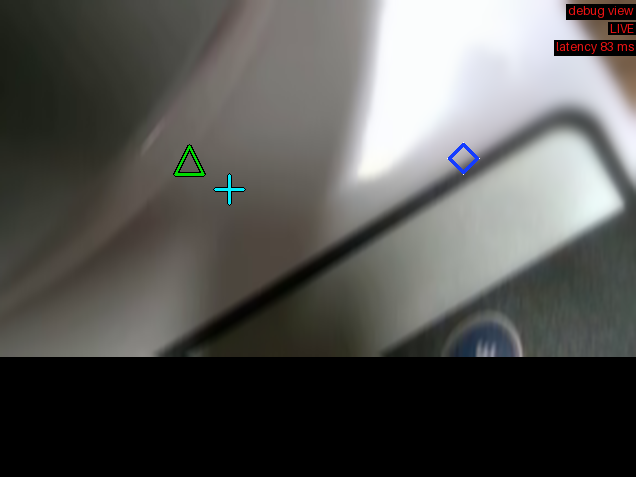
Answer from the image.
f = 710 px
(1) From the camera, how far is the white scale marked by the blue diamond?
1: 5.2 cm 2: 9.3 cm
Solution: 2
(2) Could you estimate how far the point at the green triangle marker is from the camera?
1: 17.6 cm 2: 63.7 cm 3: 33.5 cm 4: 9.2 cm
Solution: 4
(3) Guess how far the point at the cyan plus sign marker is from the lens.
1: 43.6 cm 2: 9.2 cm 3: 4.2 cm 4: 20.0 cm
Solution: 2
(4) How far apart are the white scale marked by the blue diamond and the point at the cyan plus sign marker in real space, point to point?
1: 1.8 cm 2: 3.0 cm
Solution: 2
